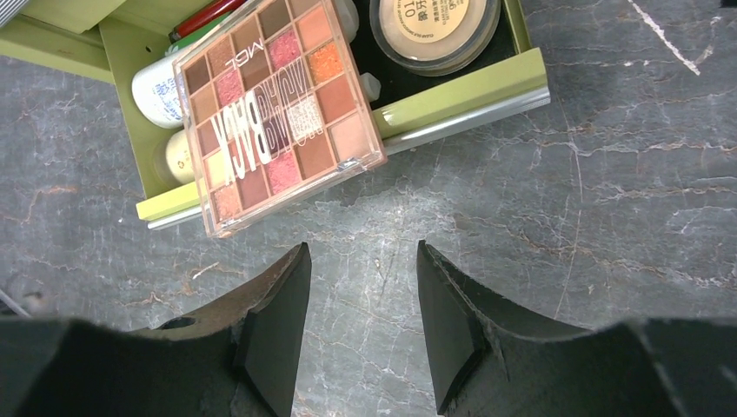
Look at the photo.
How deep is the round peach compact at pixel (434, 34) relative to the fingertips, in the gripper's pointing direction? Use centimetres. Roughly 9.8 centimetres.
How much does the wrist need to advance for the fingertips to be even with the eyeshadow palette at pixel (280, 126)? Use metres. Roughly 0.060 metres.
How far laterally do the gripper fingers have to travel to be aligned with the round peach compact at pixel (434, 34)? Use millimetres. 34 millimetres to the right.
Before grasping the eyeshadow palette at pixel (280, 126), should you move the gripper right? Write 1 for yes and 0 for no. 0
